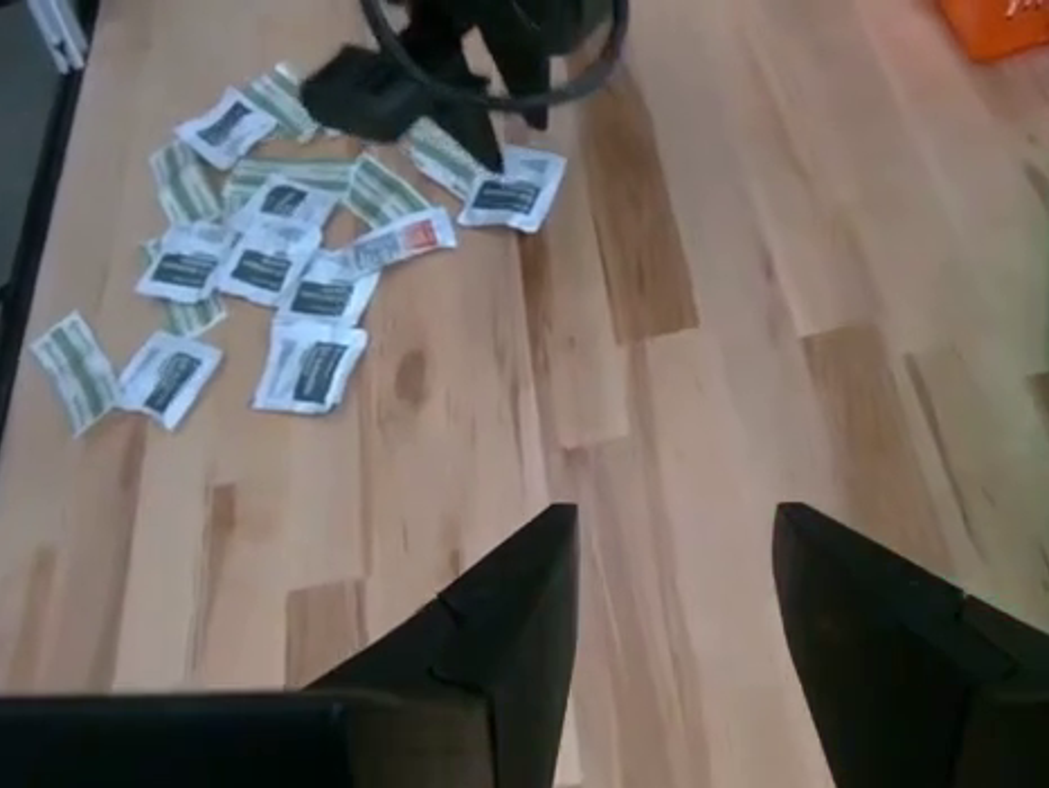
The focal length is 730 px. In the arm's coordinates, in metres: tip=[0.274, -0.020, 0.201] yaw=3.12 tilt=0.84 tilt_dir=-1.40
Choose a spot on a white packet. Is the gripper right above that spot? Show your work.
White packet: at (169, 370)
Where the gripper would land: (753, 676)
Error right in the image ≈ -0.311 m
Error up in the image ≈ 0.166 m
Image right, in the arm's axes = (cos(yaw), sin(yaw)) = (cos(3.12), sin(3.12)) = (-1.000, 0.022)
Image up, in the arm's axes = (-sin(yaw), cos(yaw)) = (-0.022, -1.000)
Move = error right × image right + error up × image up = -0.311 × (-1.000, 0.022) + 0.166 × (-0.022, -1.000) = (0.307, -0.173) m
Target = tip + move = (0.274, -0.020) + (0.307, -0.173) = (0.581, -0.193) m
Distance to move = √(0.307² + (-0.173)²) = 0.352 m
Lined up (within 0.02 m)? 0.352 ≥ 0.02, so no
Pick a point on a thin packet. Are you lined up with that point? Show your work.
Thin packet: at (316, 350)
Where the gripper would land: (753, 676)
Error right in the image ≈ -0.221 m
Error up in the image ≈ 0.170 m
Image right, in the arm's axes = (cos(yaw), sin(yaw)) = (cos(3.12), sin(3.12)) = (-1.000, 0.022)
Image up, in the arm's axes = (-sin(yaw), cos(yaw)) = (-0.022, -1.000)
Move = error right × image right + error up × image up = -0.221 × (-1.000, 0.022) + 0.170 × (-0.022, -1.000) = (0.217, -0.175) m
Target = tip + move = (0.274, -0.020) + (0.217, -0.175) = (0.491, -0.195) m
Distance to move = √(0.217² + (-0.175)²) = 0.279 m
Lined up (within 0.02 m)? 0.279 ≥ 0.02, so no
